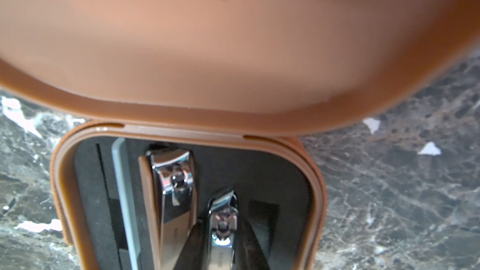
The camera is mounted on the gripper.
Operator: vertical offset, wrist-cam image, gripper line to the large clipper at <173, 201>
[a] down: 2.3cm
[b] up: 2.3cm
Robot: b
Operator: what's the side-to-side gap from the fingers to the large clipper at <173, 201>
Robot: left: 1.9cm
Operator: What planar move lines the claw up with the grey file at <125, 197>, no forward motion?
[a] right: 4.0cm / down: 2.0cm
[b] right: 4.0cm / up: 2.0cm
[c] left: 4.0cm / up: 2.0cm
[d] left: 4.0cm / down: 2.0cm
Robot: c
Operator: Fingertips to the small clipper at <221, 241>: how far?
Robot: 0.9cm
Operator: Vertical offset of the brown case at <318, 197> w.r.t. gripper axis, gripper frame.
[a] down: 2.8cm
[b] up: 2.8cm
Robot: b
Operator: Do I correct left or right to get aligned with the brown case at <318, 197>?
[a] left
[b] right
Robot: b
